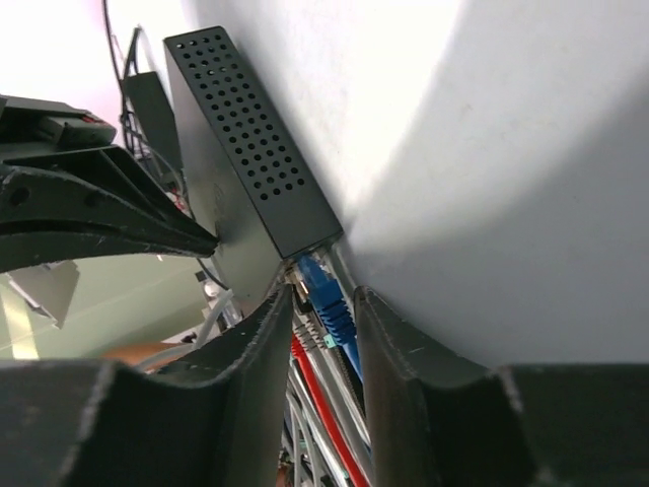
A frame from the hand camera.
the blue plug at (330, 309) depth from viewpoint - 140 mm
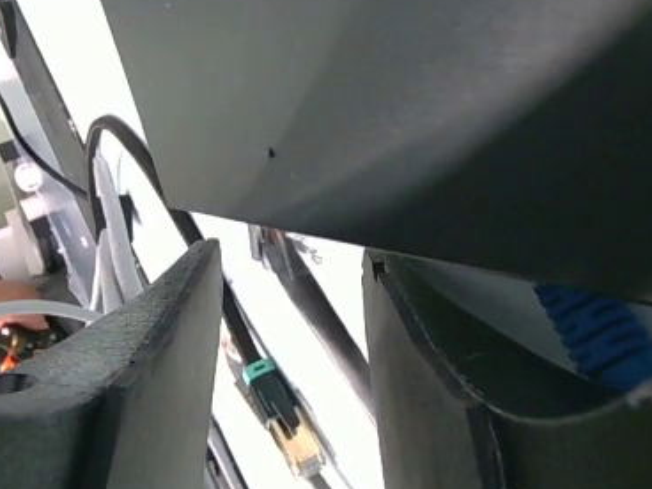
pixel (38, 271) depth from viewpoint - 1102 mm
